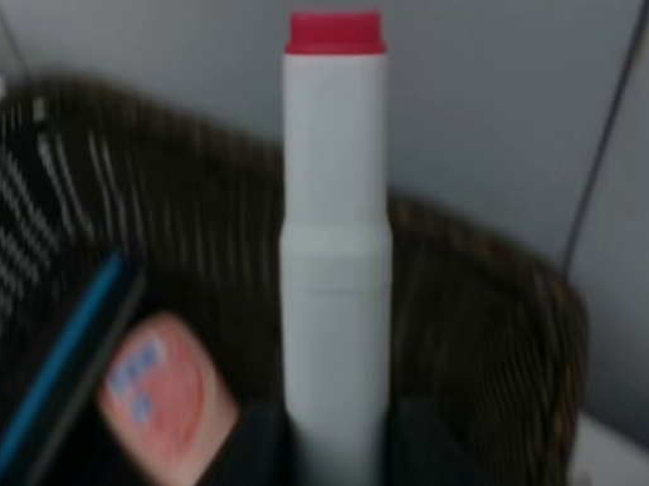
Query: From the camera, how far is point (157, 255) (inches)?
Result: 17.5 in
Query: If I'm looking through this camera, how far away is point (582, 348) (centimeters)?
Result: 32.1 cm
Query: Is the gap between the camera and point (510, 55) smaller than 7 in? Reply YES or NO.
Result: NO
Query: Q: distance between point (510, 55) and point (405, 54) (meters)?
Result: 0.048 m
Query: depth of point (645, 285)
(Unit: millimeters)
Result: 362 mm
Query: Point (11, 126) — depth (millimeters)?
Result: 441 mm
